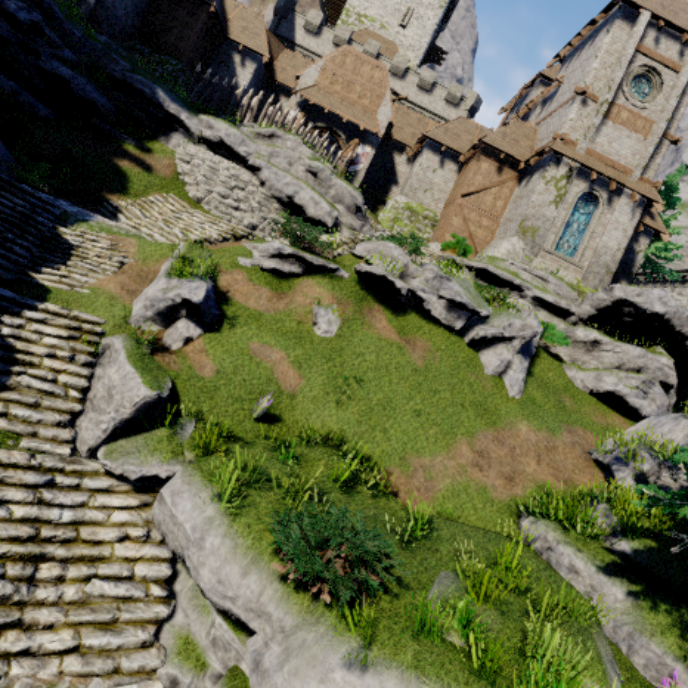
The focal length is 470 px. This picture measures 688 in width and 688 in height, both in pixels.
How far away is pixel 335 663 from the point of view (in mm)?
6581

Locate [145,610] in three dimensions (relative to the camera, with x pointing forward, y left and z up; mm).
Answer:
(8370, 3343, -4438)

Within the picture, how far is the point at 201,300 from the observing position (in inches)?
503

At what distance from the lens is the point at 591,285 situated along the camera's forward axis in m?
25.6

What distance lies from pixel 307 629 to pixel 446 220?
24789 mm

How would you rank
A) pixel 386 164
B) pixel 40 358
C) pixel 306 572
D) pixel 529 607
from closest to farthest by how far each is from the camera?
pixel 306 572, pixel 529 607, pixel 40 358, pixel 386 164

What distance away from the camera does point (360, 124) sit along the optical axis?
2898 cm

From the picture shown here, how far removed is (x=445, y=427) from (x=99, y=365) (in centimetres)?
963

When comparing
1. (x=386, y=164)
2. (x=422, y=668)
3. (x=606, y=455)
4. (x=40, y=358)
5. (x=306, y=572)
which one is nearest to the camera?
(x=422, y=668)

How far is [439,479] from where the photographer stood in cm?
1309

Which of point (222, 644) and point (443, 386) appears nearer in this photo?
point (222, 644)

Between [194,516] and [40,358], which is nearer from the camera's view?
[194,516]

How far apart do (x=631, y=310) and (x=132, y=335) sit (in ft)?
68.3

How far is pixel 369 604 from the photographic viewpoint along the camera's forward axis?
747 cm

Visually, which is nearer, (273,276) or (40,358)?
(40,358)

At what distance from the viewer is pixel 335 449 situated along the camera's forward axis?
494 inches

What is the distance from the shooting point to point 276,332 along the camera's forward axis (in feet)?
47.4

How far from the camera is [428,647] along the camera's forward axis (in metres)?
6.75

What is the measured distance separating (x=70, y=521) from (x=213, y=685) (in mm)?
3706

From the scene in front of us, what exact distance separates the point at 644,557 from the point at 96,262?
1575cm

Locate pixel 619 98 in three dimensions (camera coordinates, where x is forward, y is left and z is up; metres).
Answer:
(24.79, -15.07, 13.51)

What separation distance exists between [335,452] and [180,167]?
51.5ft

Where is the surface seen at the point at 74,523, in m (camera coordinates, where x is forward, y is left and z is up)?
(8.89, 4.89, -3.21)
